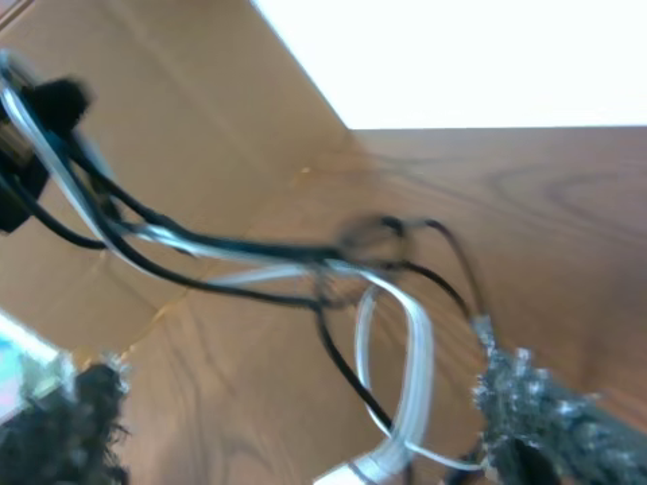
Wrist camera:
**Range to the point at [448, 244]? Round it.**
Depth: 54 cm.

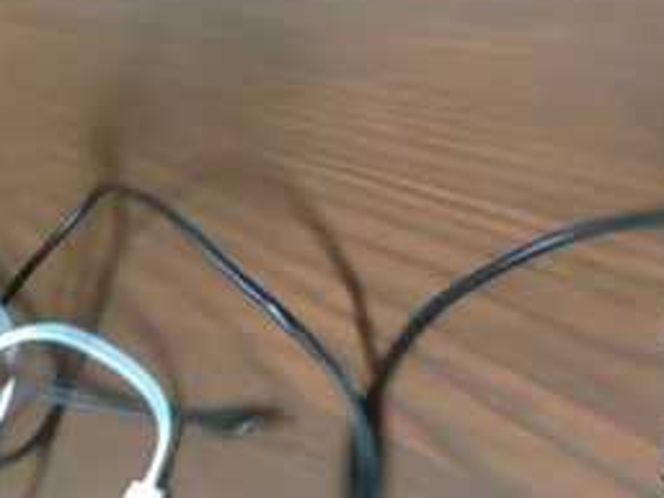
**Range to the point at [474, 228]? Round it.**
Depth: 31 cm.

